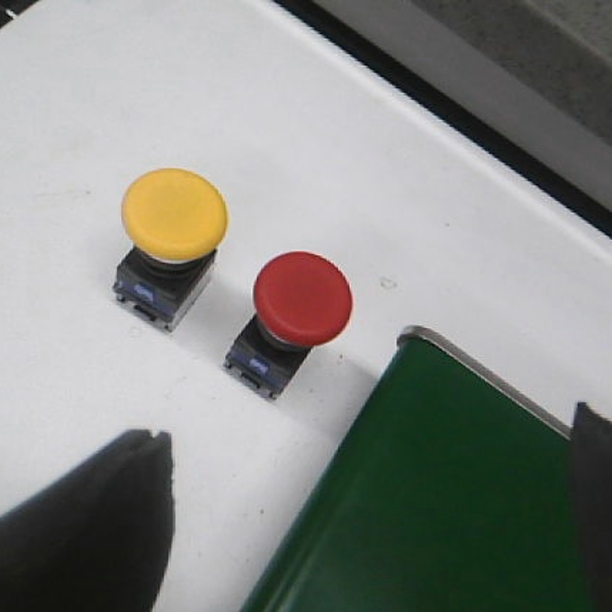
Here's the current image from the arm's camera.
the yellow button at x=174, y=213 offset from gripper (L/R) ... left by 7.0 cm
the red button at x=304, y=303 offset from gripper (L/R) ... left by 2.2 cm
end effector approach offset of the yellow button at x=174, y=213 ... 16.1 cm
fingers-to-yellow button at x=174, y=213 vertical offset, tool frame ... up by 1.5 cm
